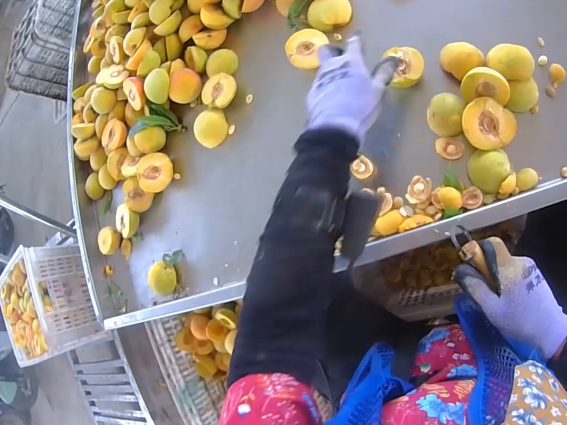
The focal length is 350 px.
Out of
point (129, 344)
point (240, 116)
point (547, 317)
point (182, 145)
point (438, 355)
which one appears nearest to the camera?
point (547, 317)

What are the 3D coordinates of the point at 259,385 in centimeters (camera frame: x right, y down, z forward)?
(-2.4, 14.1, 26.0)

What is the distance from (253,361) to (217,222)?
0.303 m

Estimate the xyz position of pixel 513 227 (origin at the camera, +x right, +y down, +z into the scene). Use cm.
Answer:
(49.3, 2.8, 63.3)

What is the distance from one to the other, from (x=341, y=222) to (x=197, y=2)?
49.0 cm

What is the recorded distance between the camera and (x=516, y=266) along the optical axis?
28.0 centimetres

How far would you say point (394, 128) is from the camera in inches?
18.00

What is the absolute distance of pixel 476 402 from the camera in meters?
0.248

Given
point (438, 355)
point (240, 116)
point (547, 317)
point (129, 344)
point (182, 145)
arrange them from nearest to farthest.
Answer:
point (547, 317), point (438, 355), point (240, 116), point (182, 145), point (129, 344)

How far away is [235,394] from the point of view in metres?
0.259

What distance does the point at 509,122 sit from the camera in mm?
349

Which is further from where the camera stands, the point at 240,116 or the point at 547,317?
the point at 240,116

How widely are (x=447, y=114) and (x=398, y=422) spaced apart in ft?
1.187

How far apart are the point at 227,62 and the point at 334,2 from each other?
0.664 ft

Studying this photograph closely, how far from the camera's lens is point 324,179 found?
327 millimetres

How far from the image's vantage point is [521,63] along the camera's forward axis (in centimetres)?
33.1

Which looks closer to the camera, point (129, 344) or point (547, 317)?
point (547, 317)

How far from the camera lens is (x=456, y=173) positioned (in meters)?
0.408

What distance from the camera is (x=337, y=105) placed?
341mm

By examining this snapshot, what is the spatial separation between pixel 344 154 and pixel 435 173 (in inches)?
8.07

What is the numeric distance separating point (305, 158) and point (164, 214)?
1.257ft

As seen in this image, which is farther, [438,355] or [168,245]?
[168,245]

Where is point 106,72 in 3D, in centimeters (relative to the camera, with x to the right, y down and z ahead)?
(-37.4, -28.5, 60.8)
